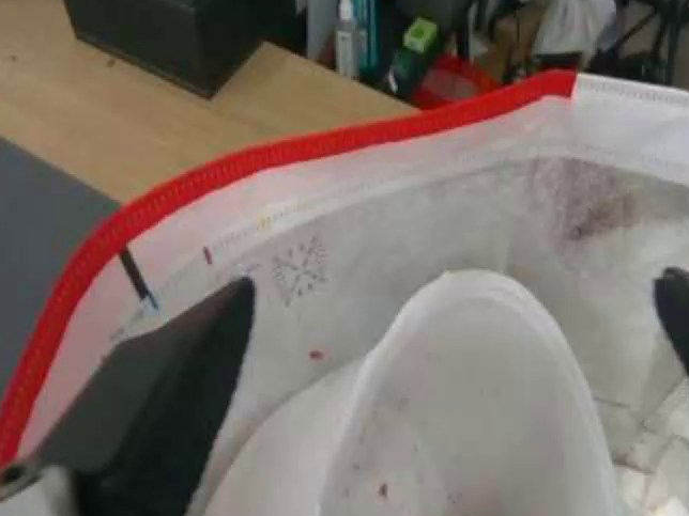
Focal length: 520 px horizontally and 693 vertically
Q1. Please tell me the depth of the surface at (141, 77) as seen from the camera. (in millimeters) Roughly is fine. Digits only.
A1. 649

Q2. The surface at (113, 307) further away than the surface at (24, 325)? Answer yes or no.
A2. No.

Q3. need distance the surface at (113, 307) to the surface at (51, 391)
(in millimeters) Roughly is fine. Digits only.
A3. 22

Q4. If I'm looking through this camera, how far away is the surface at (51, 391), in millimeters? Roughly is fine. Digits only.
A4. 149

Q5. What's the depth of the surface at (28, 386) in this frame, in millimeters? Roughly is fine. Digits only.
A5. 146

